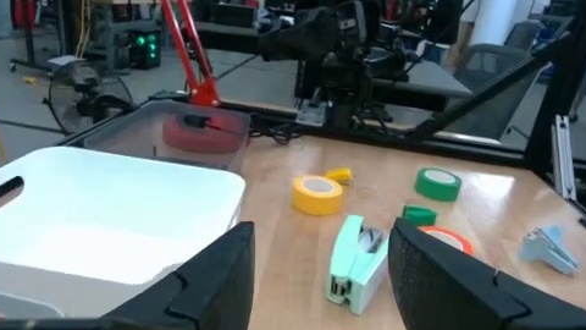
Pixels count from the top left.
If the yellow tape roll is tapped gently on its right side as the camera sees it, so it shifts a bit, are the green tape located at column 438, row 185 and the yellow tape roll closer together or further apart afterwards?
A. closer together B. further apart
B
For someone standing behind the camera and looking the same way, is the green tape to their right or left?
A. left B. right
B
